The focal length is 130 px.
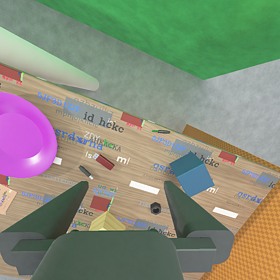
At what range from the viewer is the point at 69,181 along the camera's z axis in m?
0.312

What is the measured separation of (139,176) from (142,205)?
87mm

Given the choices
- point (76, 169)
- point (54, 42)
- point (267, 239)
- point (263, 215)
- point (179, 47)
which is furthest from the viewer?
point (54, 42)

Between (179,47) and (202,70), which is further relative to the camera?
(202,70)

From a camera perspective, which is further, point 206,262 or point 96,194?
point 96,194

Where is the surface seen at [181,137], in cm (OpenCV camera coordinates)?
(9.2, -0.6, 29.0)

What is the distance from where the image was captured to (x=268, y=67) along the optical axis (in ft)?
3.136

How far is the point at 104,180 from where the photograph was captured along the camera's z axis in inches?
12.41

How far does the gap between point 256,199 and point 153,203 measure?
28.0cm

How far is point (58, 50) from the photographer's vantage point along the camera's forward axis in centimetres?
87.2

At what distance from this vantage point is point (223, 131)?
1.090 meters

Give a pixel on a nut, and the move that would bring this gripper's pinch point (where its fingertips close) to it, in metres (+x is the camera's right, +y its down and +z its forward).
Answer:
(156, 210), offset (0.055, 0.145, 0.224)

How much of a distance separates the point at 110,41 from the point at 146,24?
39.5 centimetres

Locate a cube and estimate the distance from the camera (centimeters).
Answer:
[192,174], 25.1 centimeters

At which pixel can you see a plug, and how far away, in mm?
(161, 131), 277 mm

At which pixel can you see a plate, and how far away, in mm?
[24,138], 273 mm

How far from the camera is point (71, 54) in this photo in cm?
88.2

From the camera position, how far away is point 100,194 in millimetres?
327

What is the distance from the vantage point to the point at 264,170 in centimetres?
32.5

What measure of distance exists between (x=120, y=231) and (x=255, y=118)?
1.416 meters

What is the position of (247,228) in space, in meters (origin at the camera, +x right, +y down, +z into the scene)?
(0.335, 0.276, 0.403)
